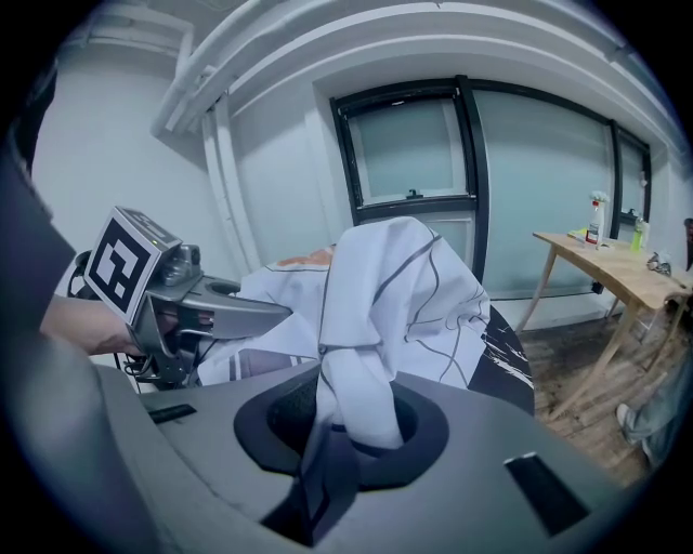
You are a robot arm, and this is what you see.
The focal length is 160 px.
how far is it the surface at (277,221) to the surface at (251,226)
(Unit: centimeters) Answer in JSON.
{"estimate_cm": 29.1}
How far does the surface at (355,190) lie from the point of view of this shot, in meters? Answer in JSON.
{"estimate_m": 1.095}
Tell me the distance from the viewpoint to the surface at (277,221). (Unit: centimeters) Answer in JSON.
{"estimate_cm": 109.2}
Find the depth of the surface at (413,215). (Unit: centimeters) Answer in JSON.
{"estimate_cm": 107.6}
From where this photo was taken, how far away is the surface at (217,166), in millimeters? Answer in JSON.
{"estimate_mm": 813}
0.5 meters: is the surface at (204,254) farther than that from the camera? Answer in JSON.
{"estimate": true}
